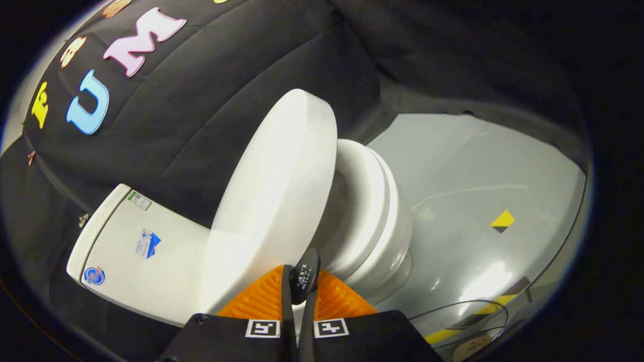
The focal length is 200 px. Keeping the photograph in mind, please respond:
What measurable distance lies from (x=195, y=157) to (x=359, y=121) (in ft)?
2.275

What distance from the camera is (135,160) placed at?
571mm

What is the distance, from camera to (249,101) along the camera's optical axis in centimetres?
63.9

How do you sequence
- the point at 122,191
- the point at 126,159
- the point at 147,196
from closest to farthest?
the point at 122,191, the point at 126,159, the point at 147,196

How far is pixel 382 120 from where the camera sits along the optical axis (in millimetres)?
881

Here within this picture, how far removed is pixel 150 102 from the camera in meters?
0.495

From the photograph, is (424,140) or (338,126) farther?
(338,126)

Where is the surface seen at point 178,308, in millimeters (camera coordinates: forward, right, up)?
(212, -235, -253)

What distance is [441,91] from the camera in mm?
616

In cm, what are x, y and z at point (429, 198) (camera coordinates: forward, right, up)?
(48.6, 28.6, -5.2)

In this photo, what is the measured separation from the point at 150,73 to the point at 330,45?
0.696m

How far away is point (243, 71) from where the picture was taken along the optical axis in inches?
22.54

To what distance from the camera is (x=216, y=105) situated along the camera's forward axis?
1.982 ft

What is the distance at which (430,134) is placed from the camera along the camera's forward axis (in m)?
0.616

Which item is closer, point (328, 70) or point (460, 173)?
point (460, 173)

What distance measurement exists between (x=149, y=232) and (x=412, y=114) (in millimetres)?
942

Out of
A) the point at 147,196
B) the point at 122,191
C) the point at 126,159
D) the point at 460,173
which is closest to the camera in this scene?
the point at 122,191

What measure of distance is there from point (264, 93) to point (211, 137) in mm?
269

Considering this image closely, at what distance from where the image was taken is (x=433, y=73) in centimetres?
57.5

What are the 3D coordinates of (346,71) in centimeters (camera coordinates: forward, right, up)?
(69.4, 10.9, 49.5)

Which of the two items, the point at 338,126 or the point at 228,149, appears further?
the point at 338,126

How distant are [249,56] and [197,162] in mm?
498

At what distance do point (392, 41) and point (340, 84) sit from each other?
0.308 m
